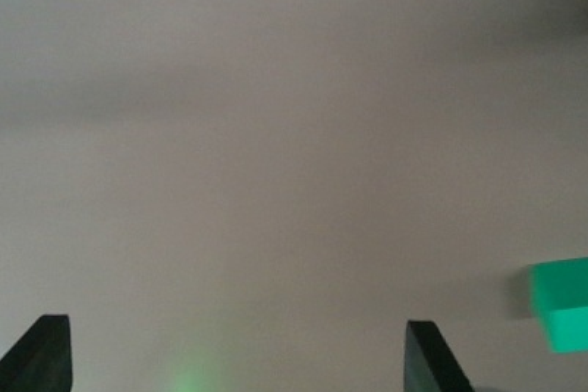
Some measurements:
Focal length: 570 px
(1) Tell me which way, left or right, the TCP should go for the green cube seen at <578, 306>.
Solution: right
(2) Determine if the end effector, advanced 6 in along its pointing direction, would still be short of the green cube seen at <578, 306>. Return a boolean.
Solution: True
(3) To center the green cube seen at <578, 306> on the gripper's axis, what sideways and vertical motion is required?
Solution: Right 9.4 in and down 3.5 in
